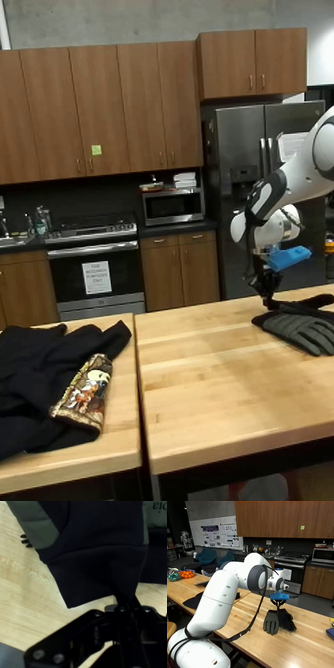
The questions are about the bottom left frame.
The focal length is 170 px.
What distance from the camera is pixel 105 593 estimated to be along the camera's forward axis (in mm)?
171

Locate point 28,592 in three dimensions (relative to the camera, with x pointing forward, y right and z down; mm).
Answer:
(216, -68, 10)

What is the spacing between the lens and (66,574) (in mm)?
163

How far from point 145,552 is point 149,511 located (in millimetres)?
33

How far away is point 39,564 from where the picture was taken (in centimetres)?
19.9

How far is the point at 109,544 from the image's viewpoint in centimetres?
13.7

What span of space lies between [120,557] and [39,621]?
0.148m

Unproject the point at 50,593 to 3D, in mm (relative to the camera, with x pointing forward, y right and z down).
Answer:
(213, -40, 12)

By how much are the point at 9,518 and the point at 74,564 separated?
9.1 centimetres

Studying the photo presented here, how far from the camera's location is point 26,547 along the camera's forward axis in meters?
0.192

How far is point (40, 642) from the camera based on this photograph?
0.301 ft

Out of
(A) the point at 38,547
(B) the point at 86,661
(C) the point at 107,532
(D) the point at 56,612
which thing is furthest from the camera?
(D) the point at 56,612

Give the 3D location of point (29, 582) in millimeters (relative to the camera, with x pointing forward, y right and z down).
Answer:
(210, -65, -3)

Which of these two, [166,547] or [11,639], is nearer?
[166,547]

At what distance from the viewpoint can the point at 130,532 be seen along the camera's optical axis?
12.8 centimetres

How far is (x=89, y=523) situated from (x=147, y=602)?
0.125 meters

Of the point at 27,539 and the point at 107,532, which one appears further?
the point at 27,539

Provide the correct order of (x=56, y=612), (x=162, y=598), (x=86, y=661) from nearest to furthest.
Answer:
(x=86, y=661), (x=162, y=598), (x=56, y=612)

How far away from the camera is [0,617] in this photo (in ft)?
0.766

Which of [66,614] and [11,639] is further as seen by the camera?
[11,639]

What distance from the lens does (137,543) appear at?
0.427 feet

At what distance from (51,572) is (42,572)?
0.042 metres
